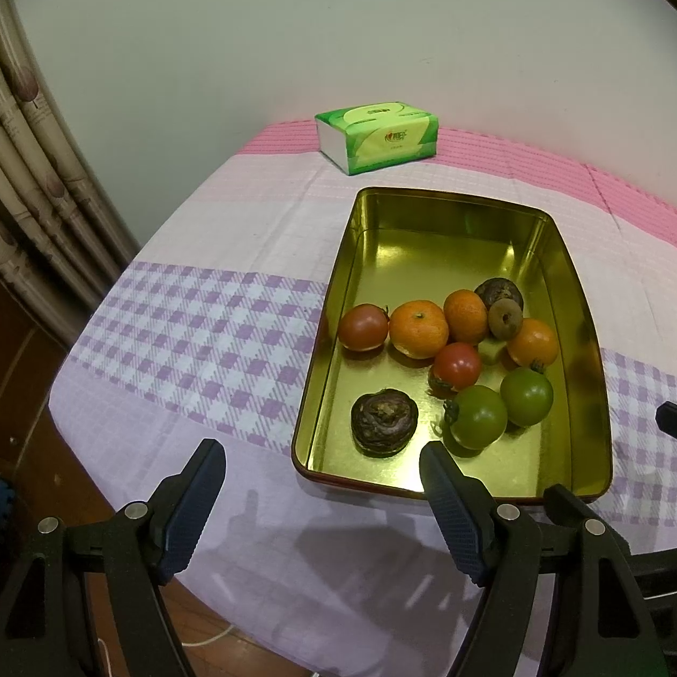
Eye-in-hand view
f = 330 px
Does the dark wrinkled fruit at <382, 417> measure less than 5 centimetres from side to side? Reply YES or NO. -> YES
Let me know the depth of the gold tin tray. Give it in centimetres. -> 27.2 centimetres
I want to know how far the green tissue pack at <371, 136> is from the dark wrinkled fruit at <382, 417>. Give it in centimetres. -> 31.6 centimetres
Depth-wise, the cloth at <198, 347> or the dark wrinkled fruit at <382, 417>: which comes first? -> The dark wrinkled fruit
